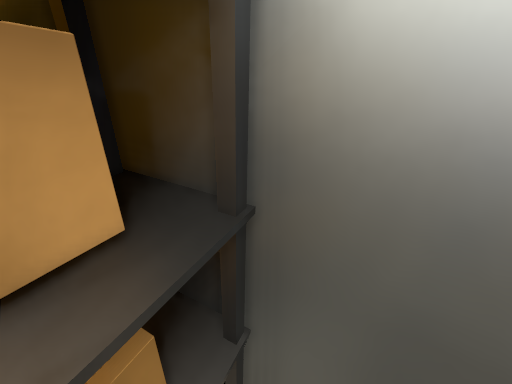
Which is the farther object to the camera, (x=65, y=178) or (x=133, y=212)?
(x=133, y=212)

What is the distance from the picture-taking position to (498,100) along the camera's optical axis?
0.719ft

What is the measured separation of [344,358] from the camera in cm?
44.8

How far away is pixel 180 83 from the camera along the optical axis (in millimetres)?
379

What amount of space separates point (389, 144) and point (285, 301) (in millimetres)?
355

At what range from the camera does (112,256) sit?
279mm

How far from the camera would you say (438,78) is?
233 millimetres

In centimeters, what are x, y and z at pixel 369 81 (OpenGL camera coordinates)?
(13.1, 12.7, -26.0)

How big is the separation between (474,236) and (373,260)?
12.1cm

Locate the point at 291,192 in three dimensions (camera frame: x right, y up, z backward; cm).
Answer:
(5.7, -0.1, -36.1)

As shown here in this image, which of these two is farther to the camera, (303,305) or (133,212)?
(303,305)

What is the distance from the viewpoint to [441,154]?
255 millimetres

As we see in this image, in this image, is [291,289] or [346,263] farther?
[291,289]

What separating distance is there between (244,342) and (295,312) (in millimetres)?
172

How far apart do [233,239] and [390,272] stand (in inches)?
9.82

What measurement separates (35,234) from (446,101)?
1.422ft

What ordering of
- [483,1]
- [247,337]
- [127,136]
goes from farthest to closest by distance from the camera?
1. [247,337]
2. [127,136]
3. [483,1]

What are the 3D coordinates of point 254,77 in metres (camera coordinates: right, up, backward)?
(-0.002, 0.162, -0.318)

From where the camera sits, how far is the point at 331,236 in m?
0.358

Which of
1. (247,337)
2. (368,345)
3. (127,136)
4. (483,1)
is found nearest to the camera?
(483,1)

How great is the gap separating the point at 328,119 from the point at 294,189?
115mm

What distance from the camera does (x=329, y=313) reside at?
0.421 metres

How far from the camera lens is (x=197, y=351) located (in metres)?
0.508
